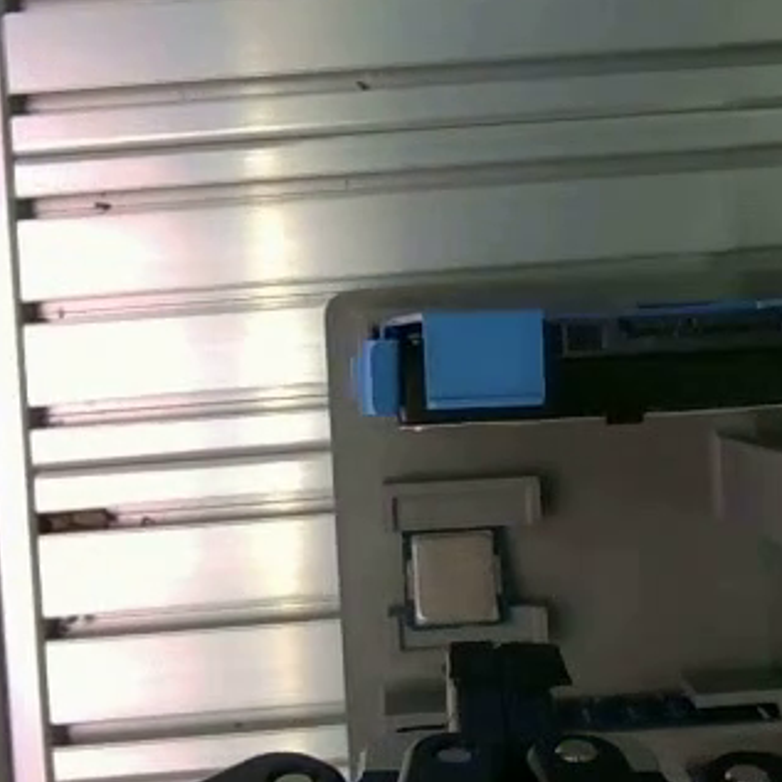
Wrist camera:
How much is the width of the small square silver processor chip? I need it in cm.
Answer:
3.3 centimetres
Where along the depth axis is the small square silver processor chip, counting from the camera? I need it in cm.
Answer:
35.3 centimetres
